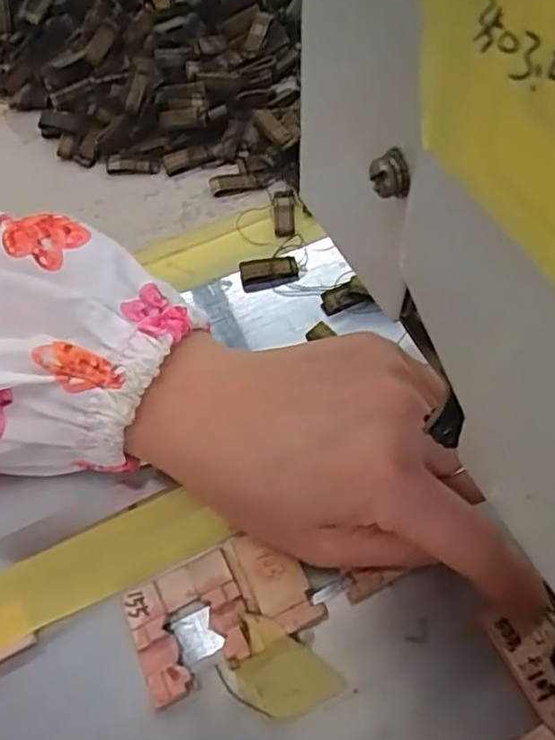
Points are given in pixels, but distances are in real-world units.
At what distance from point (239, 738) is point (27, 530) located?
101 mm

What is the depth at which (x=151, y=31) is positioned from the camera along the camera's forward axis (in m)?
0.340

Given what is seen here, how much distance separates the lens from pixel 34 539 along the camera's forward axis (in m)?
0.227

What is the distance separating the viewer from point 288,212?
299 millimetres

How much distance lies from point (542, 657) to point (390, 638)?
0.046 m

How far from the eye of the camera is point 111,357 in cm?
19.8

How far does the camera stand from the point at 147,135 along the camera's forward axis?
1.047 feet

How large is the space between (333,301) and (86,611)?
0.503ft

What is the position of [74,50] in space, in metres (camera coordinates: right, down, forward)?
(-0.112, -0.176, 0.339)

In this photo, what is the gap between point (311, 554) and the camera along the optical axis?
201mm

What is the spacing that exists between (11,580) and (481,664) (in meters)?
0.157

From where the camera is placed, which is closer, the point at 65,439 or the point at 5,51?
the point at 65,439

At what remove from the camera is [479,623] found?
0.679 feet

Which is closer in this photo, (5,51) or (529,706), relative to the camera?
(529,706)

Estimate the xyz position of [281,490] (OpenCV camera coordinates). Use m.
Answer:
(0.001, 0.034, 0.182)

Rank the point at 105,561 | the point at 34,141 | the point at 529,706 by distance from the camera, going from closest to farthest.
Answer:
the point at 529,706 → the point at 105,561 → the point at 34,141

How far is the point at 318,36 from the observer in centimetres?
11.8

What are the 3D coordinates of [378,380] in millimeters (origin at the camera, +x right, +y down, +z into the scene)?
(30, 3, 191)

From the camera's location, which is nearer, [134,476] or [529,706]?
[529,706]

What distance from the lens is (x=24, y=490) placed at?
237 millimetres

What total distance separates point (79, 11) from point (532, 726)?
1.312 feet

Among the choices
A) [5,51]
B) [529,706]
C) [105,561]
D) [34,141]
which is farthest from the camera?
[5,51]

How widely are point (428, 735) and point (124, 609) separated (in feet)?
0.333
